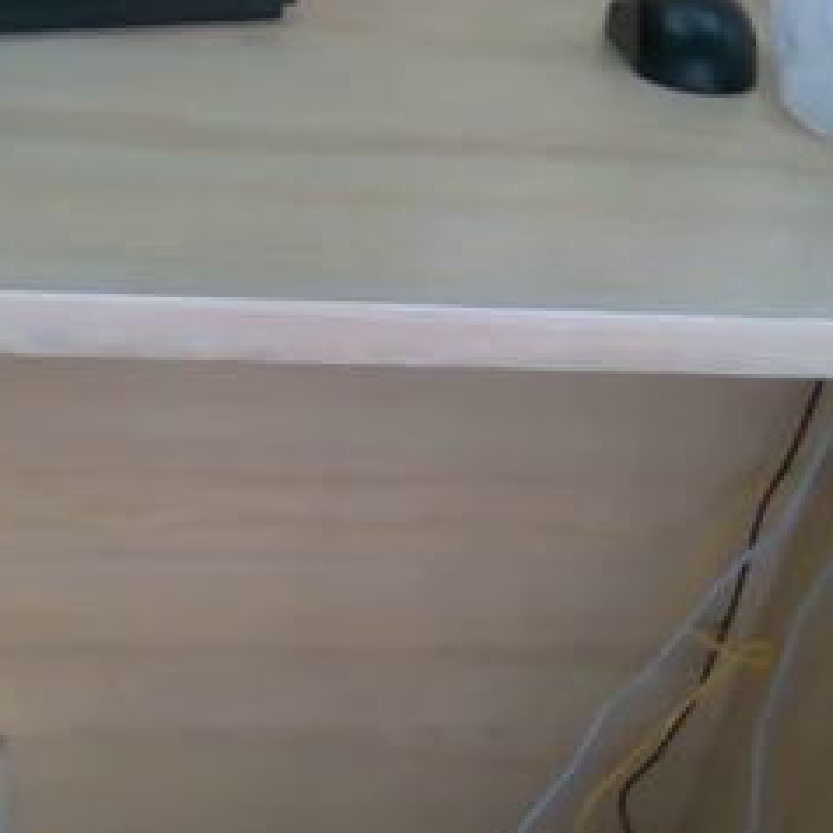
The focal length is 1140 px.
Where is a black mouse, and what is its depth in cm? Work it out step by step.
Pixel: (680, 26)
Edge pixels: (610, 38), (757, 38)
Span in the image = 757 − 610 = 147 px
Real span ≈ 6.0 cm
Distance = focal length × real span / span in the image = 1140 × 6.0 / 147 = 46.5 cm
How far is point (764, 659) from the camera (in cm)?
102.4
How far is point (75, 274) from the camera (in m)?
0.300
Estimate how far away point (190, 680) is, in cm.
104.6
